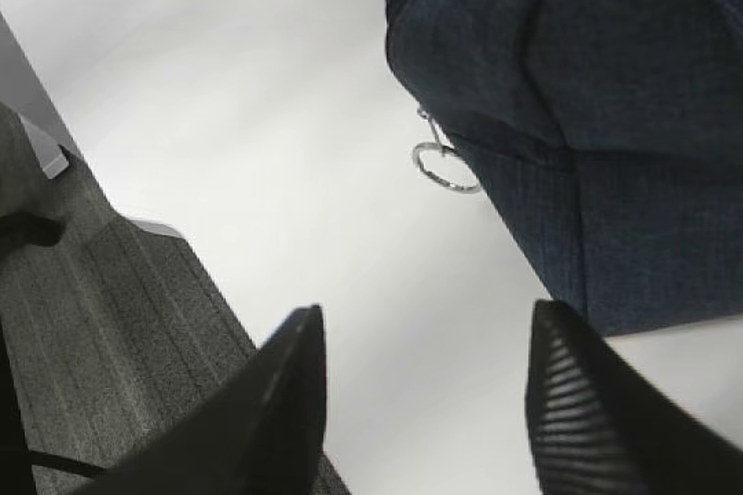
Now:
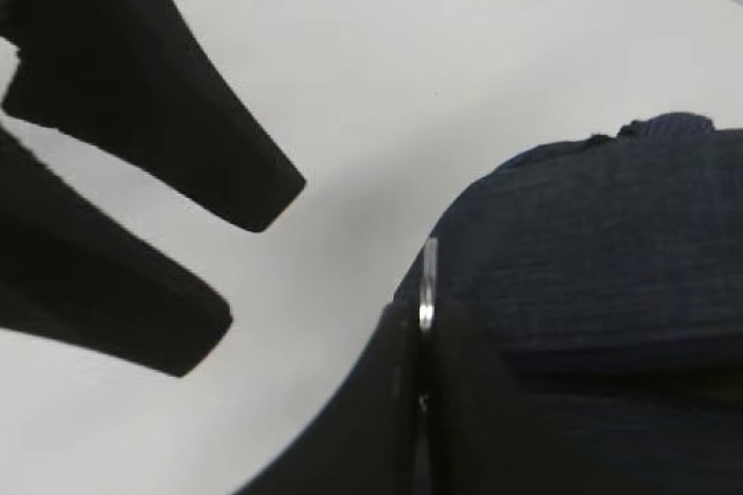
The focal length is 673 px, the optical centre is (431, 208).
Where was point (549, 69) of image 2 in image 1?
out of view
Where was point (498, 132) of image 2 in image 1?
out of view
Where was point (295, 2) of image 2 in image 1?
out of view
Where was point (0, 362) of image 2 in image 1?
[192, 114]
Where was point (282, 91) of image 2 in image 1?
out of view
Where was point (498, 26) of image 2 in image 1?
out of view
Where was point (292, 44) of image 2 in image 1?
out of view
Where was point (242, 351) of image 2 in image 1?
[362, 77]
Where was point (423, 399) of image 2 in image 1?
on the gripper
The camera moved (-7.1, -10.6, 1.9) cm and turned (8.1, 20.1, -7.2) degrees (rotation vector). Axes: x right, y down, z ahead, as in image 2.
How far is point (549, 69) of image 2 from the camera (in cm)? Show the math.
Match in image 1: out of view, so can't triangulate
Depth by eye ≈ 48.2 cm
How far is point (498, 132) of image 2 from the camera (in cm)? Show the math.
Match in image 1: out of view, so can't triangulate
Depth by eye ≈ 44.1 cm
